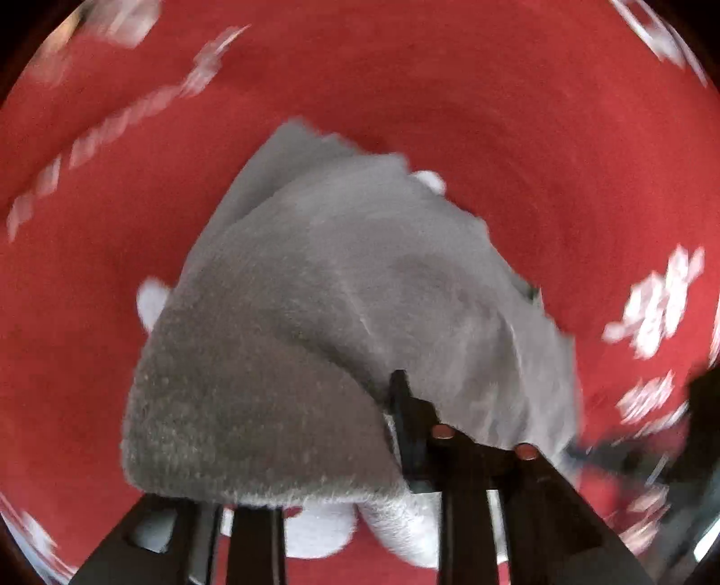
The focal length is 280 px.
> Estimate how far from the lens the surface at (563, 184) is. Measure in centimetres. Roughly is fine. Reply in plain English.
The depth is 17 cm.
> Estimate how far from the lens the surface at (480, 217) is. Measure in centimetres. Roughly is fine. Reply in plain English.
The depth is 24 cm.
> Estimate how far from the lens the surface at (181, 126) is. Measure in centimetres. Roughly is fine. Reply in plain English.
The depth is 15 cm.
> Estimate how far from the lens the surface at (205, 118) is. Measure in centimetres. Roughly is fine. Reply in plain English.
The depth is 16 cm.
